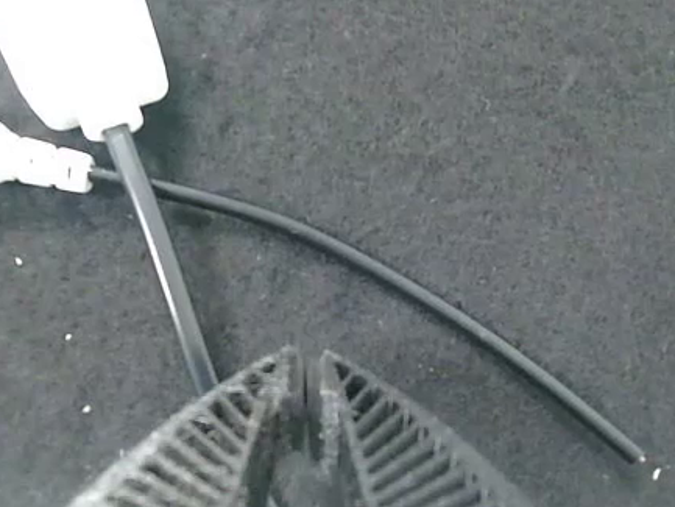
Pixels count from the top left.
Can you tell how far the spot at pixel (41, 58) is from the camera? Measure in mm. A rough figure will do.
The camera sees the spot at pixel (41, 58) at a depth of 137 mm.

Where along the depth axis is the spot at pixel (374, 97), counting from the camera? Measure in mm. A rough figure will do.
The z-distance from the camera to the spot at pixel (374, 97) is 163 mm.

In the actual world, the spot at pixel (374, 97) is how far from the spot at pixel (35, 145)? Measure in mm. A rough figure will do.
The spot at pixel (374, 97) and the spot at pixel (35, 145) sit about 73 mm from each other.

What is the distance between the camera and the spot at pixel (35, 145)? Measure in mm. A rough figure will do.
In this image, the depth of the spot at pixel (35, 145) is roughly 142 mm.

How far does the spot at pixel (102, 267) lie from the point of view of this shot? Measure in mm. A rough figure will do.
The spot at pixel (102, 267) sits 149 mm from the camera.

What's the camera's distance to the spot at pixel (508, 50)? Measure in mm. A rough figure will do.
The spot at pixel (508, 50) lies at roughly 169 mm from the camera.

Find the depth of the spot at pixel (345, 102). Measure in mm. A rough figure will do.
The depth of the spot at pixel (345, 102) is 162 mm.

